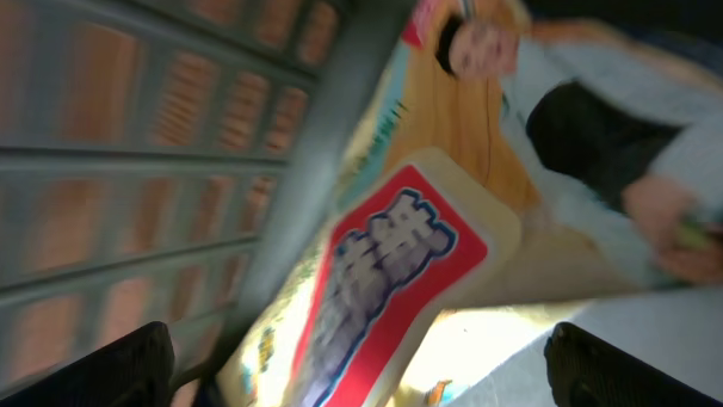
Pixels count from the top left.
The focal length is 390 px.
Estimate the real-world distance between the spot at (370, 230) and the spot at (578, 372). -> 53 mm.
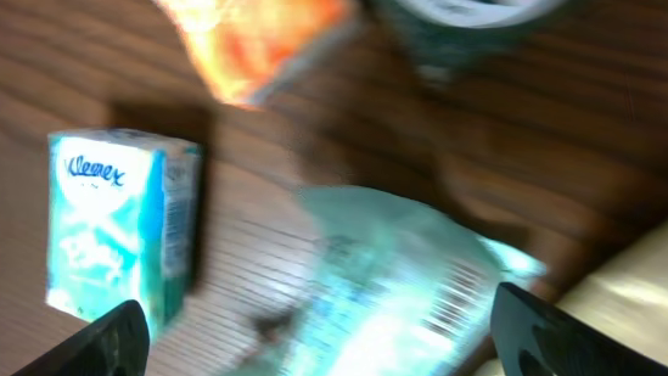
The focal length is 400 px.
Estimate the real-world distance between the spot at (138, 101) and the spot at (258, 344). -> 116 mm.
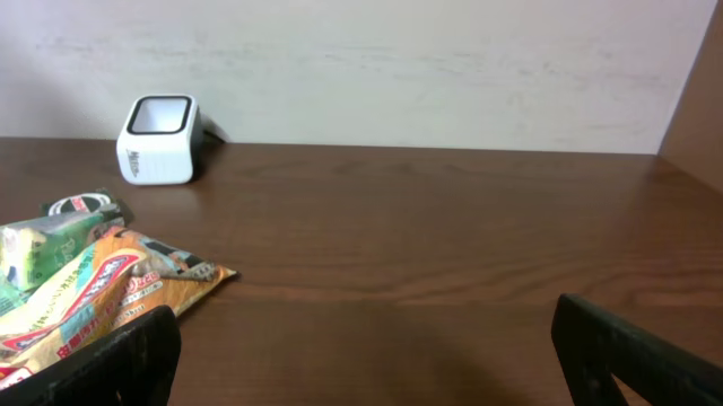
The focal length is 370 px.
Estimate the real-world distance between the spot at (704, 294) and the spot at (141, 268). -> 489 mm.
